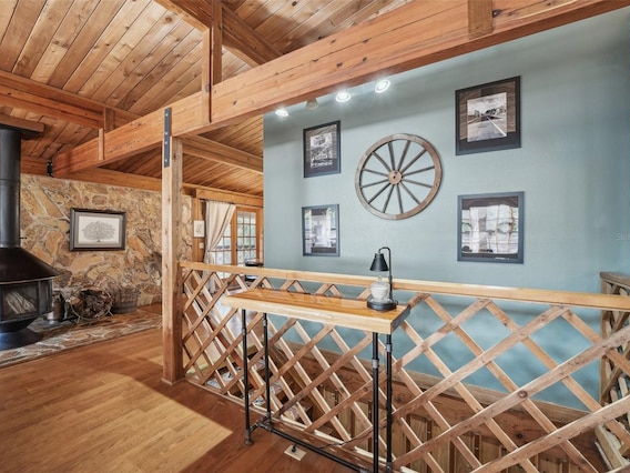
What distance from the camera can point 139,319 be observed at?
13.2ft

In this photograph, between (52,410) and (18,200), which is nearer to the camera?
(52,410)

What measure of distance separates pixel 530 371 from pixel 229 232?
18.4 ft

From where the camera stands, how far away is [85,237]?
4222mm

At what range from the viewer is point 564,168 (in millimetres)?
2110

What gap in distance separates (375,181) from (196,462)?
2463 mm

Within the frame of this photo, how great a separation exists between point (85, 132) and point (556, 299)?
503 centimetres

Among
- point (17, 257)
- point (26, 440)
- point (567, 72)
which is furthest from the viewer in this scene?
point (17, 257)

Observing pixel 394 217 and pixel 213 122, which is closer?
pixel 213 122

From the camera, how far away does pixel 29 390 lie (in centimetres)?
213

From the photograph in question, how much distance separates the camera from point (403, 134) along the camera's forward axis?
2628 mm

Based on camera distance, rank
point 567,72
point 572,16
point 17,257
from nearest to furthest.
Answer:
point 572,16 < point 567,72 < point 17,257

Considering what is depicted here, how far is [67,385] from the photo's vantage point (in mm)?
2208

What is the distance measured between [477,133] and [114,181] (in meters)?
5.06

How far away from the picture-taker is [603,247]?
2029 mm

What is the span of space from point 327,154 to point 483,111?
139 centimetres

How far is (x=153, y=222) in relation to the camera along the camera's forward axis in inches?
201

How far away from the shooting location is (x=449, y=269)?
2.47 metres

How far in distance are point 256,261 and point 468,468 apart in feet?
16.3

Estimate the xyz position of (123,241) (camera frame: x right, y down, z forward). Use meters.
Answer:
(-3.20, 0.08, 4.62)

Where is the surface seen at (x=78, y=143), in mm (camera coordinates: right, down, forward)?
(-3360, -1311, 3887)

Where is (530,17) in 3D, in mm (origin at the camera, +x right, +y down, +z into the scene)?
(808, -826, 1127)

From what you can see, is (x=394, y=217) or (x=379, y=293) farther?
(x=394, y=217)
